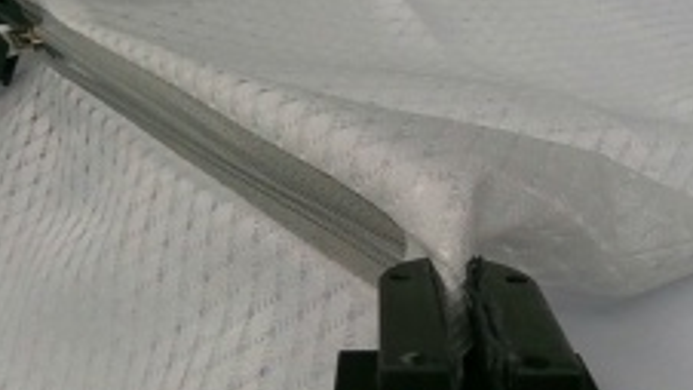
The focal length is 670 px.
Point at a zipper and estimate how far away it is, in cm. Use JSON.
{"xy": [292, 191], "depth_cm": 15.3}
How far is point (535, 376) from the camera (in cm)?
7.2
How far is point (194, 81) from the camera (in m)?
0.160
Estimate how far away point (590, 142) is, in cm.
18.3
